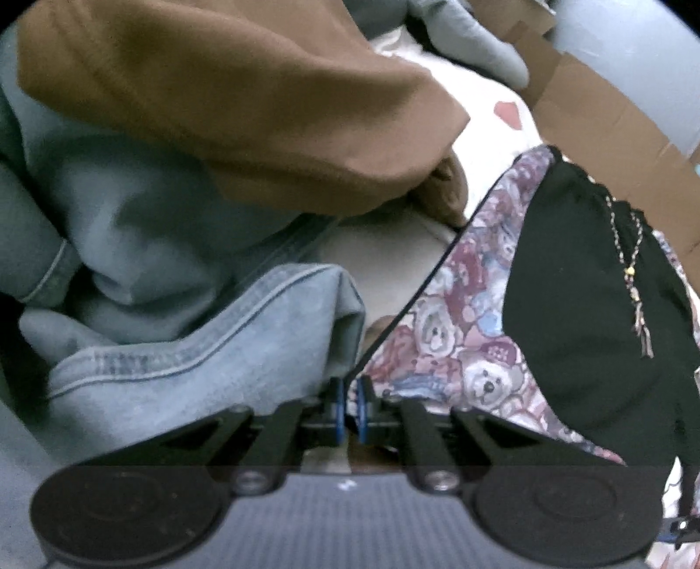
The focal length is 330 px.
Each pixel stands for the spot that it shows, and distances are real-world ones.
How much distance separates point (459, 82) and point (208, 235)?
43.5 cm

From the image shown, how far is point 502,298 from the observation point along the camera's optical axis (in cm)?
23.3

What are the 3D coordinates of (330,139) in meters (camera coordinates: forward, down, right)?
(0.116, -0.064, -0.008)

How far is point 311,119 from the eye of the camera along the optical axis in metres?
0.106

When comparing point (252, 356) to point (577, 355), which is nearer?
point (252, 356)

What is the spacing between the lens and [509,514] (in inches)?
1.69

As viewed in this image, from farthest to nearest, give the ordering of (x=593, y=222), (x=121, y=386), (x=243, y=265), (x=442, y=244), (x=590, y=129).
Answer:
(x=590, y=129)
(x=593, y=222)
(x=442, y=244)
(x=243, y=265)
(x=121, y=386)

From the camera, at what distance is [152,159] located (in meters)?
0.105

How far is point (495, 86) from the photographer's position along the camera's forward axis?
39.1 centimetres

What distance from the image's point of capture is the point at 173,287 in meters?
0.135

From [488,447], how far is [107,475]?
88mm

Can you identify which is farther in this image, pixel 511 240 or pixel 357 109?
pixel 511 240

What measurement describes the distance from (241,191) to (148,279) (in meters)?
0.059

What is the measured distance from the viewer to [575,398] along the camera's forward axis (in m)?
0.200

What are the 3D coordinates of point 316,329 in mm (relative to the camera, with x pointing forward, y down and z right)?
(128, 11, -14)

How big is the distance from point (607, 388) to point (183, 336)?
0.322 meters

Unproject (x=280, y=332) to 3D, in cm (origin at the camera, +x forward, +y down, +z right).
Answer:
(12.2, 1.2, -2.8)

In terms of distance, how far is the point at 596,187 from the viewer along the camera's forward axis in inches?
14.92

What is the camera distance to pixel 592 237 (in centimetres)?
32.0

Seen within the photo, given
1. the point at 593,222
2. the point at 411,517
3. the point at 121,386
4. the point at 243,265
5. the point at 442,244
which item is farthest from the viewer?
the point at 593,222

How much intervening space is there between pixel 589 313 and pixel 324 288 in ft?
0.879

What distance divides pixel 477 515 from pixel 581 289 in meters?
0.307
